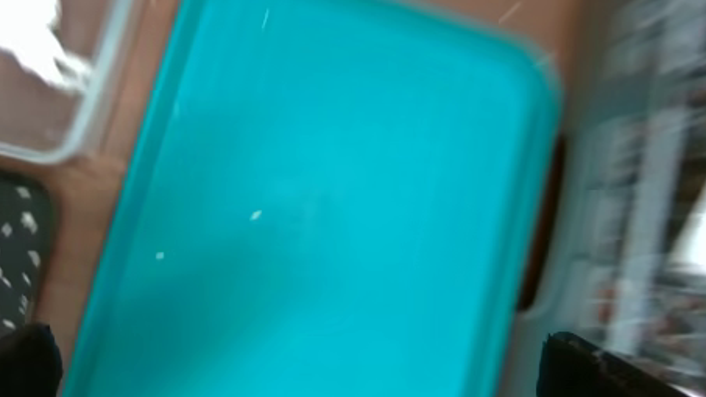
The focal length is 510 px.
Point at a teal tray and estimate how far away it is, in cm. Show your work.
Location: (301, 305)
Edge pixels: (123, 192), (514, 290)
Size in pixels = √((514 - 123)² + (290 - 192)²) = 403 px
True size ≈ 30.8 cm
Distance = focal length × true size / size in pixels = 510 × 30.8 / 403 = 39.0 cm
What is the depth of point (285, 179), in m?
0.385
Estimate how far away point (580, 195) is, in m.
0.378
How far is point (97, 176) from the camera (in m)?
0.367
